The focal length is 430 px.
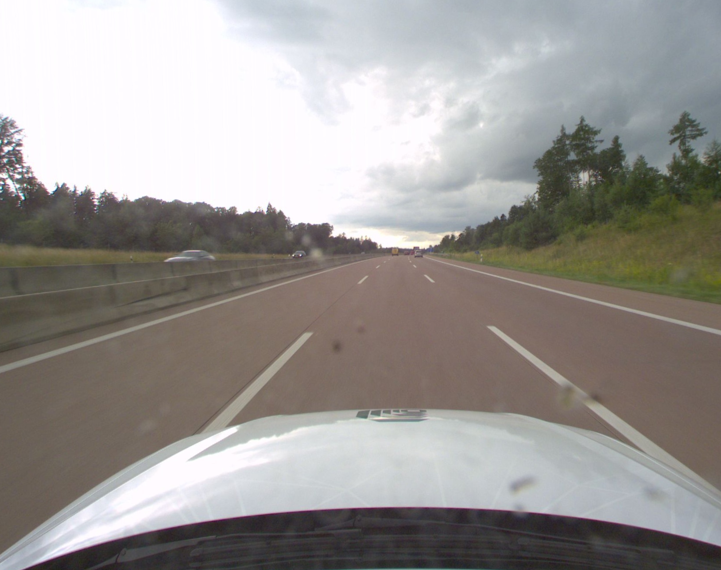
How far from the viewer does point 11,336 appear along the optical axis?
748 cm

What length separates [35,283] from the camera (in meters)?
10.9

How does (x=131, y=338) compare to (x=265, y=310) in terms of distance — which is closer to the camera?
(x=131, y=338)

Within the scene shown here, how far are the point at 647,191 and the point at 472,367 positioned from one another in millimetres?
46383

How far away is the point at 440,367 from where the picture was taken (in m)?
5.56

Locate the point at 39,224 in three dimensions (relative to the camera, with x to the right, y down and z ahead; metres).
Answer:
(-46.04, -8.83, 64.42)

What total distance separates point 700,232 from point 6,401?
27.6 m

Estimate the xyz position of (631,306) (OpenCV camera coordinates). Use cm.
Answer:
(695, 54, 1067)

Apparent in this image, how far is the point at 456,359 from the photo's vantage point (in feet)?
19.7

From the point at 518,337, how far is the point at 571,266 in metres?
23.3

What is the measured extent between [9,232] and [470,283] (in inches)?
2607

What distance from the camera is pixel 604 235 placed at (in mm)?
32117

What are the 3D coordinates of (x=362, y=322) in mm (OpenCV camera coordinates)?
(83, 765, 9178)

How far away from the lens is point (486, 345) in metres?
6.71

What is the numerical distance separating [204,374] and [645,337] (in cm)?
687

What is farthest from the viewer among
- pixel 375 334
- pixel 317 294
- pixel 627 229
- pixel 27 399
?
pixel 627 229

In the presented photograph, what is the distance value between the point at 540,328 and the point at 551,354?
2.14 metres

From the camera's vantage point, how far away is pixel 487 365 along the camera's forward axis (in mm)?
5645

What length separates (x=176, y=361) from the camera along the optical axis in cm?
631

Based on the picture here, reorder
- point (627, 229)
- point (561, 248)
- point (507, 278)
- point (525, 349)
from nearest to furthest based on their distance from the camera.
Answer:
point (525, 349) → point (507, 278) → point (627, 229) → point (561, 248)

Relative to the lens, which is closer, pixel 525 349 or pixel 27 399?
pixel 27 399

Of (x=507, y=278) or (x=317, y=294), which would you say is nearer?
(x=317, y=294)

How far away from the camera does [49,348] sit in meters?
7.40
